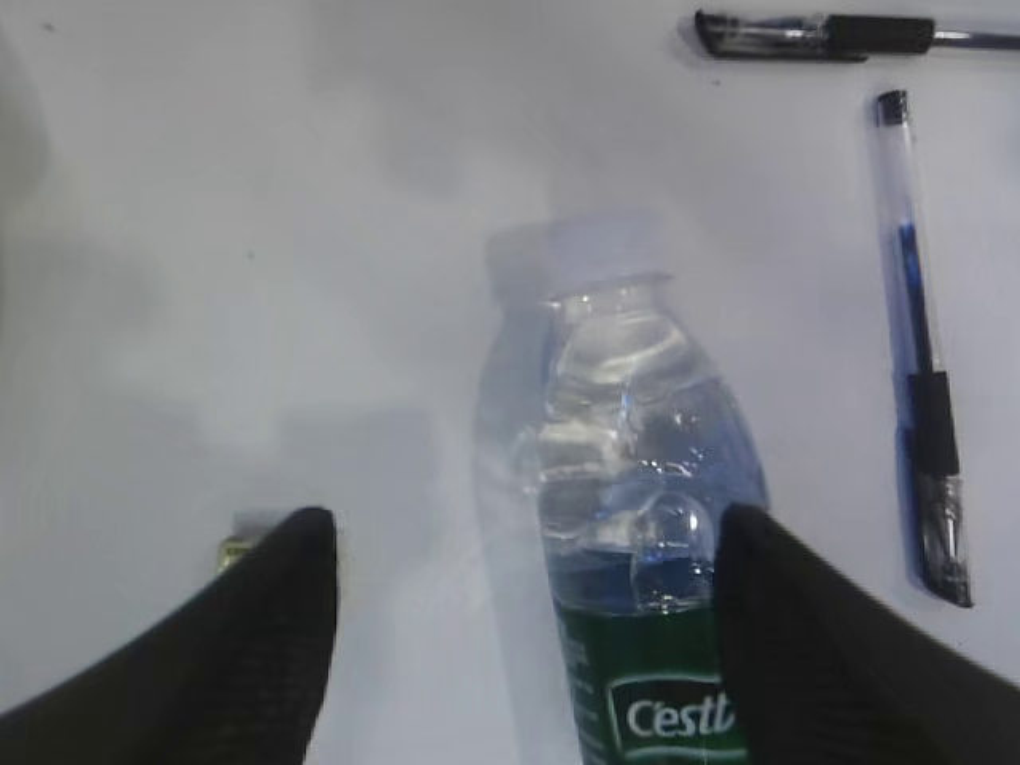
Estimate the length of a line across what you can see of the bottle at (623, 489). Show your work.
True span ≈ 6.3 cm
Edges: (535, 491), (764, 488)
Span in the image = √((764 − 535)² + (491 − 488)²) = 229 px
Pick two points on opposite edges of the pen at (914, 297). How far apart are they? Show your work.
True span ≈ 14.1 cm
Edges: (892, 91), (948, 599)
Span in the image = √((948 − 892)² + (599 − 91)²) = 511 px
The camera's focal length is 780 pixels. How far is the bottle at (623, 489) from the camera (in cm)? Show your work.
Depth = focal length × true span / span in the image = 780 × 6.3 / 229 = 21.5 cm
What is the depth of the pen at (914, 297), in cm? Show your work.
Depth = focal length × true span / span in the image = 780 × 14.1 / 511 = 21.5 cm
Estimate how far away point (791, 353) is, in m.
0.22
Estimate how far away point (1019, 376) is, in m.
0.22
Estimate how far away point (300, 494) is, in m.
0.23
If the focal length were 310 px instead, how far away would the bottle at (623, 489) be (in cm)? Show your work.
Depth = focal length × true span / span in the image = 310 × 6.3 / 229 = 8.5 cm
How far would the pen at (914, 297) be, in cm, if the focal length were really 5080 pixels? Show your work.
Depth = focal length × true span / span in the image = 5080 × 14.1 / 511 = 140.2 cm
